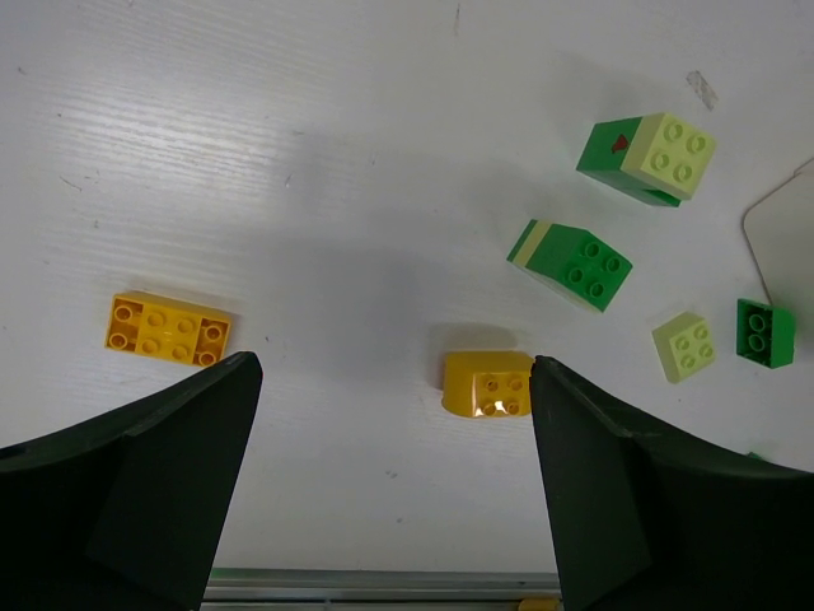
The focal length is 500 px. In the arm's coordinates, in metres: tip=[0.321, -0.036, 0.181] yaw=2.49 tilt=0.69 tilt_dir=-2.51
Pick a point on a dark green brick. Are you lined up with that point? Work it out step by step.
Dark green brick: at (767, 327)
Spot straight below the gripper: (336, 277)
Error right in the image ≈ 0.315 m
Error up in the image ≈ -0.044 m
Image right, in the arm's axes = (cos(yaw), sin(yaw)) = (cos(2.49), sin(2.49)) = (-0.795, 0.606)
Image up, in the arm's axes = (-sin(yaw), cos(yaw)) = (-0.606, -0.795)
Move = error right × image right + error up × image up = 0.315 × (-0.795, 0.606) + (-0.044) × (-0.606, -0.795) = (-0.224, 0.226) m
Target = tip + move = (0.321, -0.036) + (-0.224, 0.226) = (0.097, 0.190) m
Distance to move = √((-0.224)² + 0.226²) = 0.318 m
Lined up (within 0.02 m)? 0.318 ≥ 0.02, so no
